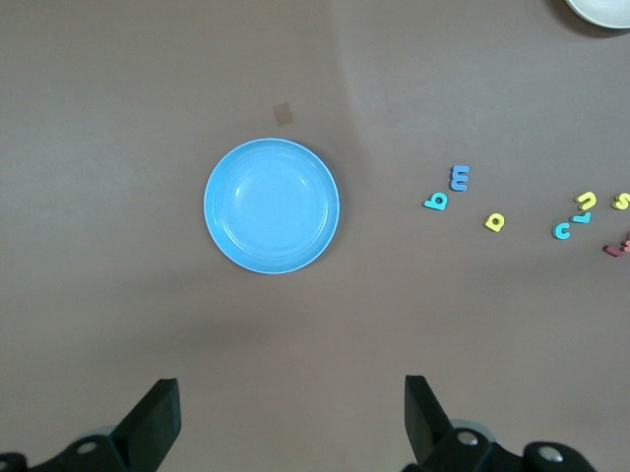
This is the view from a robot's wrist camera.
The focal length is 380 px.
<question>Quick check: how far is the point at (x=396, y=253) from the point at (x=217, y=299)? (in metres)</question>
<answer>0.290 meters.</answer>
<question>Estimate how far from the lens the point at (x=450, y=241) is. (in metres)</question>
<answer>0.587 meters.</answer>
<question>What is the distance between the camera and the point at (x=334, y=311)? (in metres)</question>
<answer>0.604 meters.</answer>
<question>How long would a straight line from the point at (x=573, y=125) to the point at (x=106, y=225) be? (in metres)</question>
<answer>0.719 meters.</answer>
<question>From where this photo was taken, how far away is the point at (x=106, y=225)? (in metres)</question>
<answer>0.583 meters.</answer>
